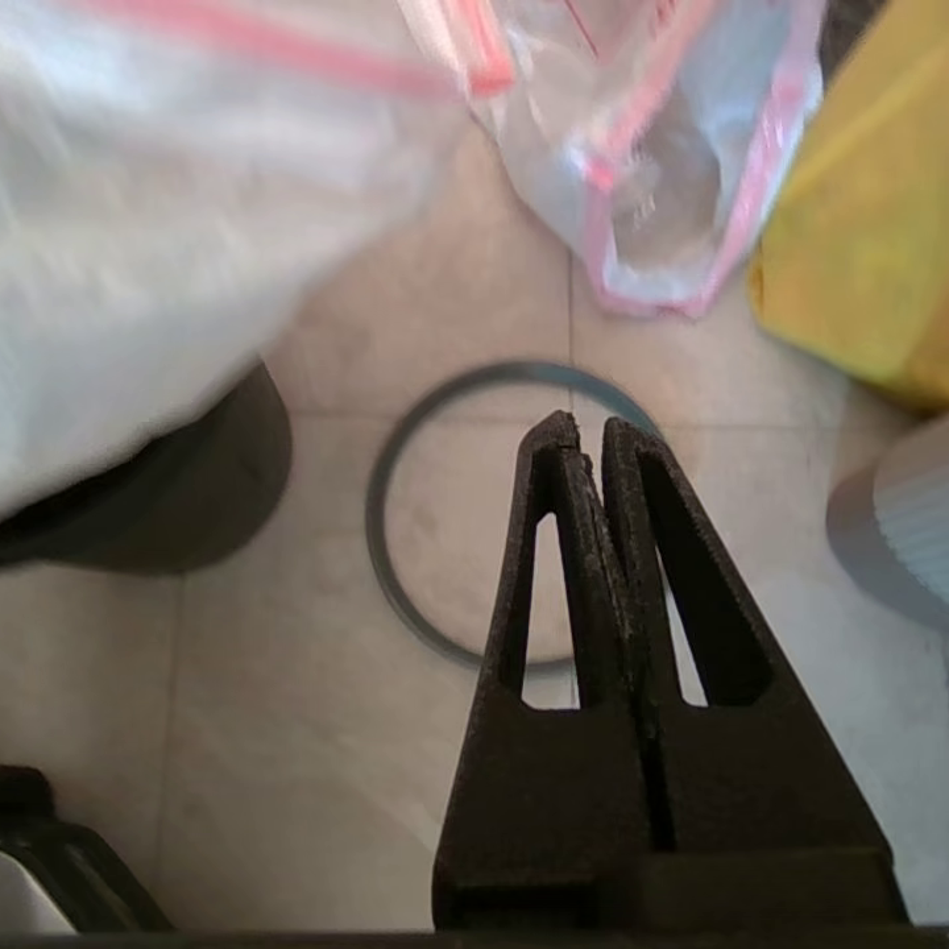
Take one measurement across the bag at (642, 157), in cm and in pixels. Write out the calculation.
Actual size ≈ 22.4 cm
Opposite edges: (504, 157), (790, 157)
Size in the image = 790 - 504 = 286 px
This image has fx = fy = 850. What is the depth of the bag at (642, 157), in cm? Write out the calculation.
Depth = focal length × actual size / size in the image = 850 × 22.4 / 286 = 66.6 cm
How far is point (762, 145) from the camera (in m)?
0.63
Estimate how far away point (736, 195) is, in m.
0.65
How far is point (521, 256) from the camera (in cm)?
72.2
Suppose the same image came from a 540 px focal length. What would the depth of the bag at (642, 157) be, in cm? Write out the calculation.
Depth = focal length × actual size / size in the image = 540 × 22.4 / 286 = 42.3 cm
